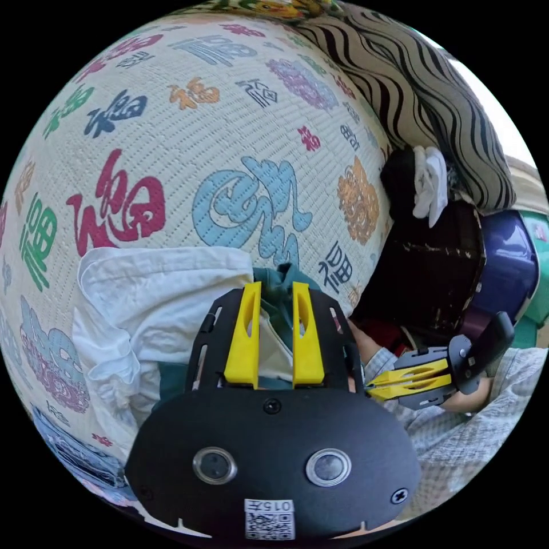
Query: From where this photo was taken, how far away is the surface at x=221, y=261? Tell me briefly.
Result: Maybe 0.147 metres.
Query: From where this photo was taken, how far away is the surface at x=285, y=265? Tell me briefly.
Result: Maybe 0.190 metres.
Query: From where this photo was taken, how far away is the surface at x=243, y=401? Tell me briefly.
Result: Maybe 0.046 metres.
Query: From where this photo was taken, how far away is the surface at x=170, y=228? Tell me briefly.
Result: Maybe 0.118 metres.
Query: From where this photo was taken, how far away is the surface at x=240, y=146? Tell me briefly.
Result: Maybe 0.134 metres.
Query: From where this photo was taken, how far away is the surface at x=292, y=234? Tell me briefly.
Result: Maybe 0.195 metres.
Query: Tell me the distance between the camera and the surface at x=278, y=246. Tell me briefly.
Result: Its depth is about 0.185 metres.
